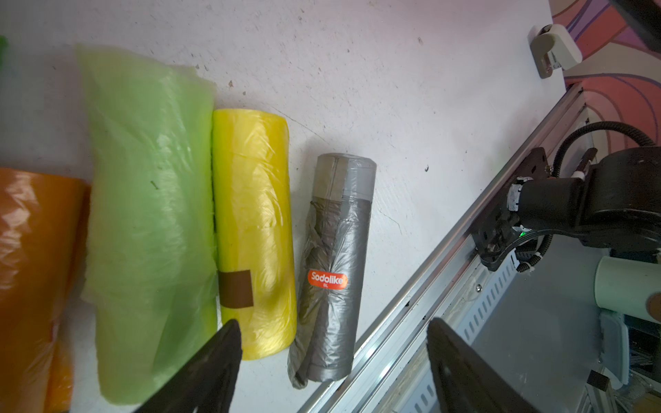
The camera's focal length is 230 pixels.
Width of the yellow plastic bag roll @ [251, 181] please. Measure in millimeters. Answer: 41
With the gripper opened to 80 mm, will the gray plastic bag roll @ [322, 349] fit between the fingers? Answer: Yes
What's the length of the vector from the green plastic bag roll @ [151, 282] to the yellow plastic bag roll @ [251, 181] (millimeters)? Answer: 60
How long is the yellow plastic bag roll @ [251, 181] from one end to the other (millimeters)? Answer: 127
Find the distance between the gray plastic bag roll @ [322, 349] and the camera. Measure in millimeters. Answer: 149
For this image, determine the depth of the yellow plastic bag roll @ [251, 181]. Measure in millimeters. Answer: 126
